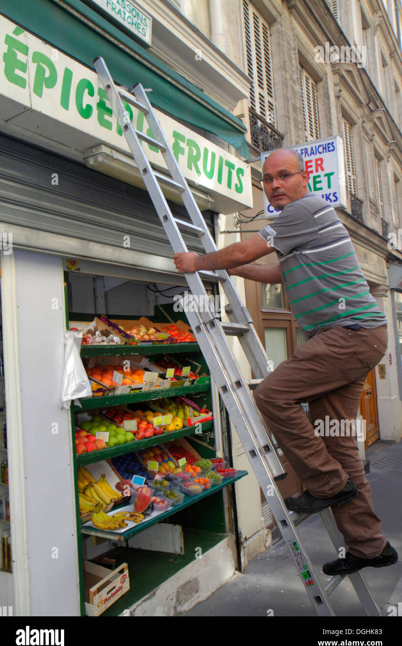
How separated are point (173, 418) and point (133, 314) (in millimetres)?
1588

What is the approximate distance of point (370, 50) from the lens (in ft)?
49.5

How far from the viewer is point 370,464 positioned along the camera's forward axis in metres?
9.88

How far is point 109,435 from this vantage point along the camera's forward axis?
401 cm

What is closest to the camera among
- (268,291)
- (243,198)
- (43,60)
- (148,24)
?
(43,60)

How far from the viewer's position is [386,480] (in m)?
8.43

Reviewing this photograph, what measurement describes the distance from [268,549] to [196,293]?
4095mm

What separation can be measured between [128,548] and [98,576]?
55.5 inches

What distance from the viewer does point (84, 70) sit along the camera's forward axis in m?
3.34

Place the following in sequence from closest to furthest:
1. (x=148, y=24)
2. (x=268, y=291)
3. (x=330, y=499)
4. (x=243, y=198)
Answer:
(x=330, y=499) → (x=148, y=24) → (x=243, y=198) → (x=268, y=291)

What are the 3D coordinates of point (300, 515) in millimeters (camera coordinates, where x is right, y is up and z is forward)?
(533, -1026, 2553)

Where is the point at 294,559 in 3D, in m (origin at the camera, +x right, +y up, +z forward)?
(0.47, -1.19, 2.40)

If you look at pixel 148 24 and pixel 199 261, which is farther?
pixel 148 24

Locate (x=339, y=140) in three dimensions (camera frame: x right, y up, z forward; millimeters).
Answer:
(1802, 2372, 6252)

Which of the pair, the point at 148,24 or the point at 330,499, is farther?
the point at 148,24

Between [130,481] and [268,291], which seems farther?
[268,291]

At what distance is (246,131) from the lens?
5.38 metres

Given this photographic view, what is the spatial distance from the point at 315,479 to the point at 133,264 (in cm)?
229

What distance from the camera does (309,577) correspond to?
7.77 ft

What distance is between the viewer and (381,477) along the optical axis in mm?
8704

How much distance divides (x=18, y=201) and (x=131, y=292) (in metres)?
2.90

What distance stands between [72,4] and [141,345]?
2574 mm

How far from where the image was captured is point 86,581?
144 inches
